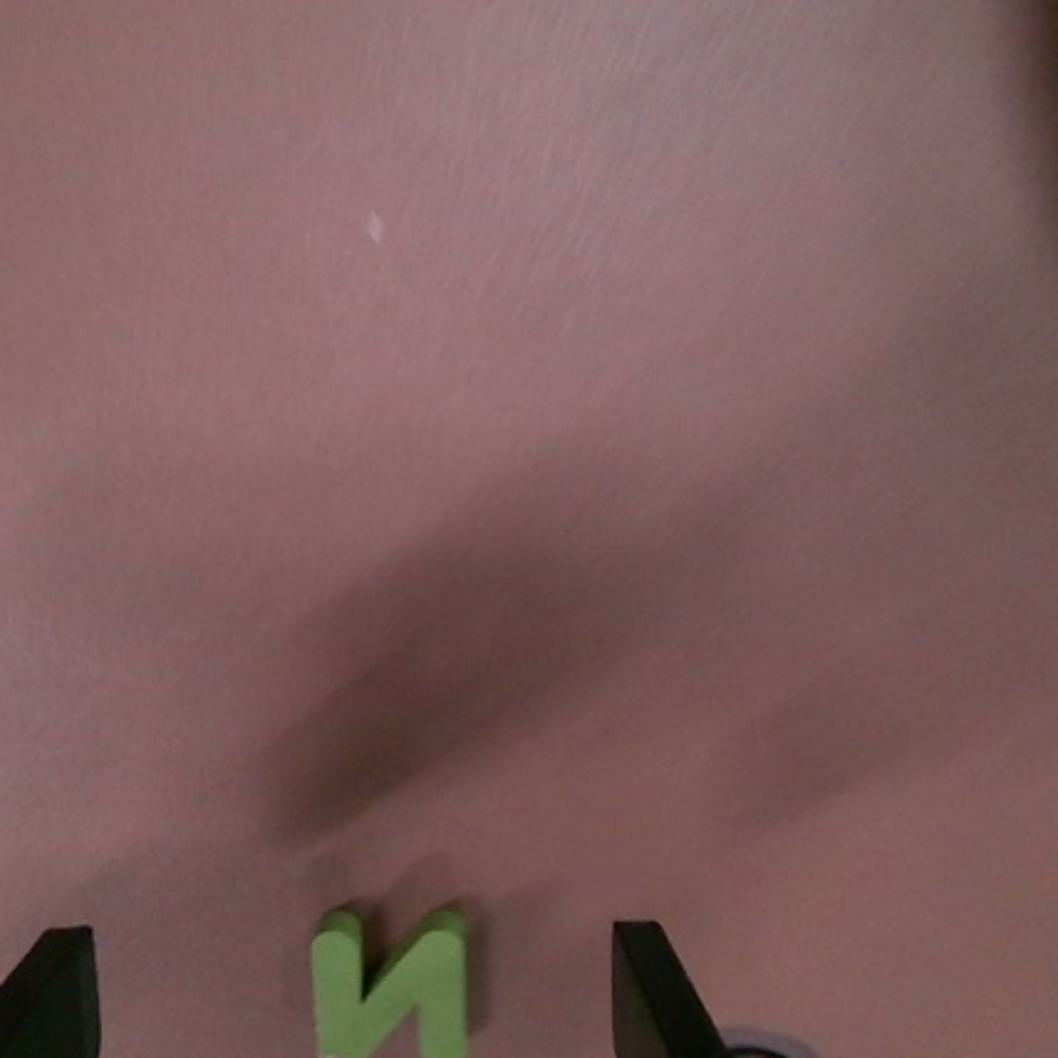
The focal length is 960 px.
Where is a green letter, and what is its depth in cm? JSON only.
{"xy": [419, 979], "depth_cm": 18.9}
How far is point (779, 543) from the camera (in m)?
0.174
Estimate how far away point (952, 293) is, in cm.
16.4
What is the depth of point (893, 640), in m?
0.178
